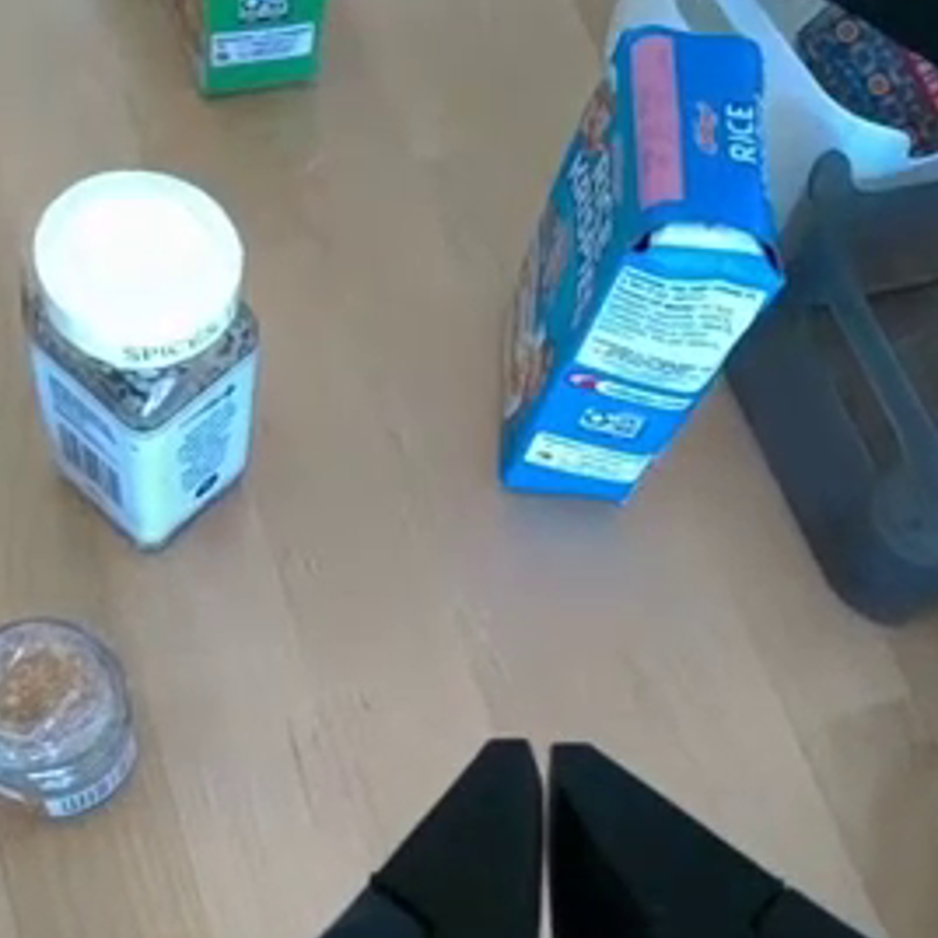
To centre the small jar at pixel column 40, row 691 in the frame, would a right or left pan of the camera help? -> left
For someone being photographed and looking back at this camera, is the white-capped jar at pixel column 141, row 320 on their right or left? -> right
